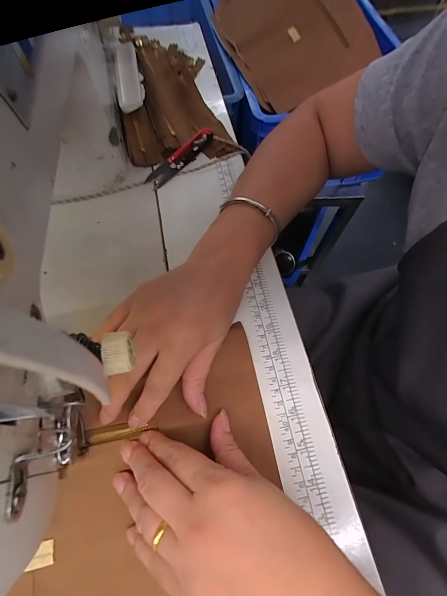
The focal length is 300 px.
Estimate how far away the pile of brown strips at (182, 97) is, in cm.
41.5
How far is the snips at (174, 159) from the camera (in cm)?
36.9
